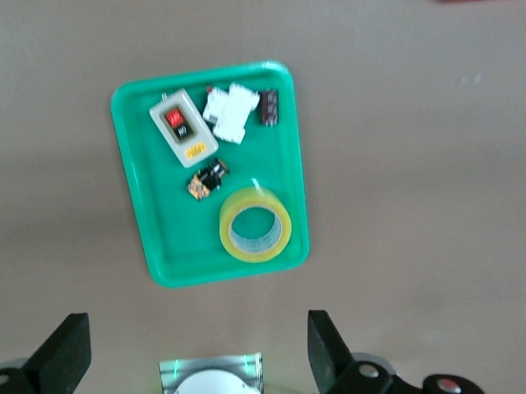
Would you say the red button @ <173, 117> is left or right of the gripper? left
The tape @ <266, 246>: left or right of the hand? right
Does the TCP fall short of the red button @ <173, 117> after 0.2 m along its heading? yes
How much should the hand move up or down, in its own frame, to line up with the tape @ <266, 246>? down: 8.1 cm
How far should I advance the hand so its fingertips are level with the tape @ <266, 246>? 41.2 cm
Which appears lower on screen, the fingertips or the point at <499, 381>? the point at <499, 381>
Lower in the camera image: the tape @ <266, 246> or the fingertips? the fingertips
